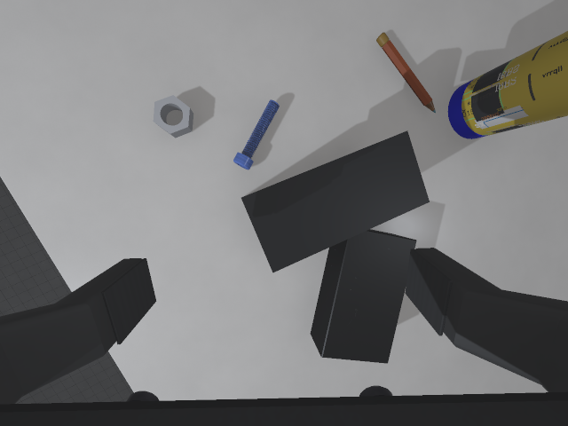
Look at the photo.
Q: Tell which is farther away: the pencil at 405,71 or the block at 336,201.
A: The pencil.
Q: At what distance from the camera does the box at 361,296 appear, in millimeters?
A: 193 mm.
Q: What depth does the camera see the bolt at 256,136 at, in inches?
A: 7.6 in.
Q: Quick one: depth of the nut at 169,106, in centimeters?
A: 18.3 cm.
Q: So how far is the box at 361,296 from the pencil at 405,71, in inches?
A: 8.2 in.
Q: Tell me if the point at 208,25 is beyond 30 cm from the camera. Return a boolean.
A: False
